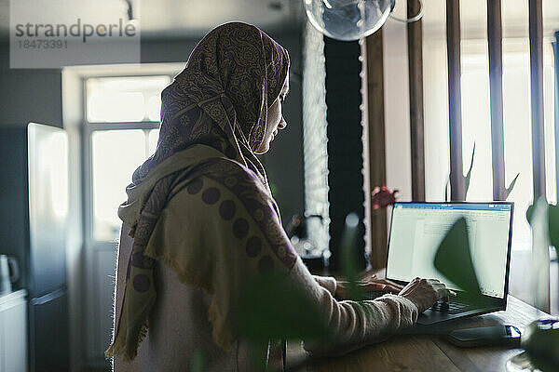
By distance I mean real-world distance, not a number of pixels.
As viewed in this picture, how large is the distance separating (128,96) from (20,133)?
120cm

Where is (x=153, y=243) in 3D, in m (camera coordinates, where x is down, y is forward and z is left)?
(0.10, 1.07, 0.22)

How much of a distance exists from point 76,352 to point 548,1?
4.41 meters

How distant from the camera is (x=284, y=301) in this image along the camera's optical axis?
0.22 m

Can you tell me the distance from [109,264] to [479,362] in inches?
185

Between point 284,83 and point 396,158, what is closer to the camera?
point 284,83

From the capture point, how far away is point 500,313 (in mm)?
1357

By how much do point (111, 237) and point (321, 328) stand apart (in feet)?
17.4

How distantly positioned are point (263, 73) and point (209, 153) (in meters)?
0.28

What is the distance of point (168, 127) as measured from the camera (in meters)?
1.20

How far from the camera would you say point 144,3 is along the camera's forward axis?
4.52 m

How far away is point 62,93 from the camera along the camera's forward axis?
16.3 feet

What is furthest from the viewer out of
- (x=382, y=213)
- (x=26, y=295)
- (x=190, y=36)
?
(x=190, y=36)

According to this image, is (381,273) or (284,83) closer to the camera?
(284,83)

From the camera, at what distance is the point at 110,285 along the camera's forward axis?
527 cm

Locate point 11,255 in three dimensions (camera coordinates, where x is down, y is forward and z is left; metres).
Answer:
(0.47, 4.20, 1.80)

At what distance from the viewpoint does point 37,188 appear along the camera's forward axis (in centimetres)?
432

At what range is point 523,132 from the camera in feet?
14.6

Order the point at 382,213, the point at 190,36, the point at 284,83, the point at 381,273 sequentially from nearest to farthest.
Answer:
1. the point at 284,83
2. the point at 381,273
3. the point at 382,213
4. the point at 190,36

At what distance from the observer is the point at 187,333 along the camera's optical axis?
43.4 inches

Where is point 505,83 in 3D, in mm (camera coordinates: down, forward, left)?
(-762, 4617, -1672)

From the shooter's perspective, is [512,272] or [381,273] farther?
[512,272]

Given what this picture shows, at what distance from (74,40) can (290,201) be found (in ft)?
7.21
